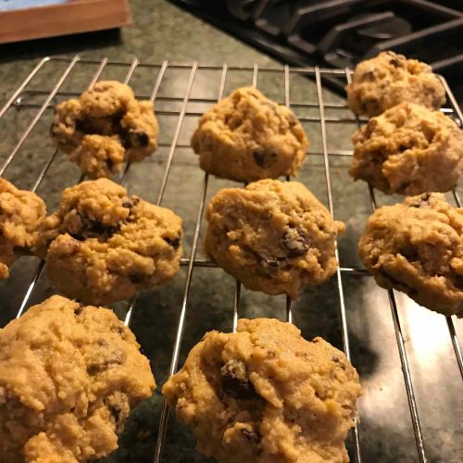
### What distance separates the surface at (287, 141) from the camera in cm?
About 72.1 centimetres from the camera.

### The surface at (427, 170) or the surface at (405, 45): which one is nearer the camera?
Going with the surface at (427, 170).

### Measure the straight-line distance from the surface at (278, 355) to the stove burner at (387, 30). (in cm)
My estimate is 51.5 centimetres.

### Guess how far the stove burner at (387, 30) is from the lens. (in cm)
92.4 centimetres or so.

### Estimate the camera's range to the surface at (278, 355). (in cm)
Depth: 53.5 centimetres.

